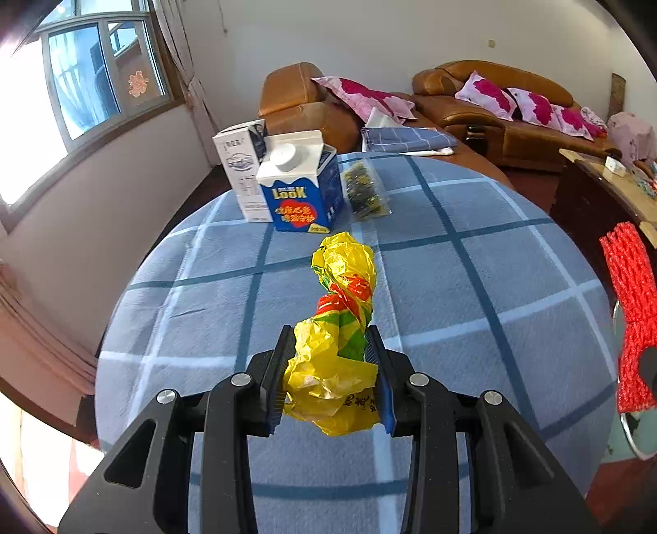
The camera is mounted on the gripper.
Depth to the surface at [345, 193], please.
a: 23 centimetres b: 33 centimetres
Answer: b
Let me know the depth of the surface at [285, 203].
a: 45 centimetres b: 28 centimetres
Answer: b
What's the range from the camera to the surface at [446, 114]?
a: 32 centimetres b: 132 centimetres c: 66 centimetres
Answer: b
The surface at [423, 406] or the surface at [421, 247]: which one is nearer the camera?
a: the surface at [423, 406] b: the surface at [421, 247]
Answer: a
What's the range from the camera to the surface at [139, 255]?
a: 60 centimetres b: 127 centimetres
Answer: b
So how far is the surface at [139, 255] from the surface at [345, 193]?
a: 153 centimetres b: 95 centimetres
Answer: a
